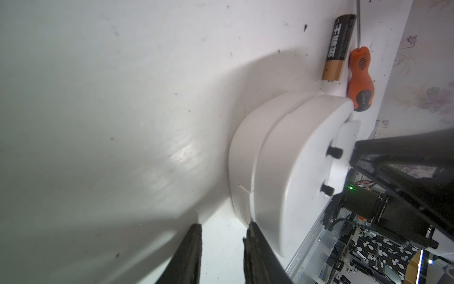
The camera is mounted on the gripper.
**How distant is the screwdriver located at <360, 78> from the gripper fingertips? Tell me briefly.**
0.226 m.

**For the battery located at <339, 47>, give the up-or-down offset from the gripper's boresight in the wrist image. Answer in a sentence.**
Nudge it 0.093 m up.

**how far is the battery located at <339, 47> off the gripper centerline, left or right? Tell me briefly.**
Estimate: 0.098 m right.

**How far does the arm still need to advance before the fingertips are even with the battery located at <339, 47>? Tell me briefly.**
About 0.092 m along the axis.

